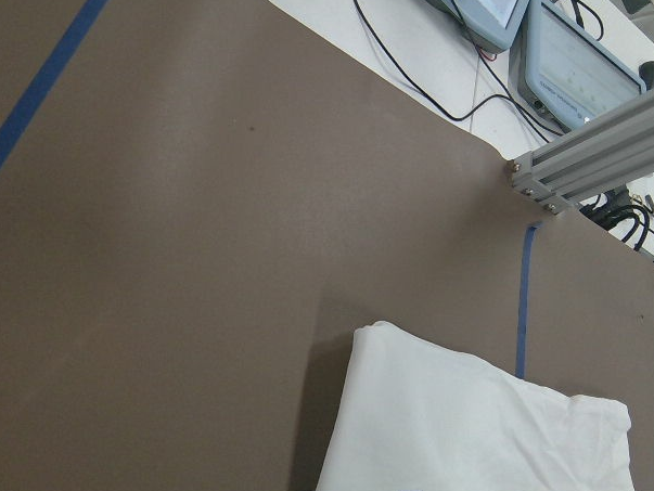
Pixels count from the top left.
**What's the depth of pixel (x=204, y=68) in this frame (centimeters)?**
~34.7 cm

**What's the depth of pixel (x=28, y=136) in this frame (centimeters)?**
~27.4 cm

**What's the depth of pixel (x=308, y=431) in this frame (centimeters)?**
~30.6 cm

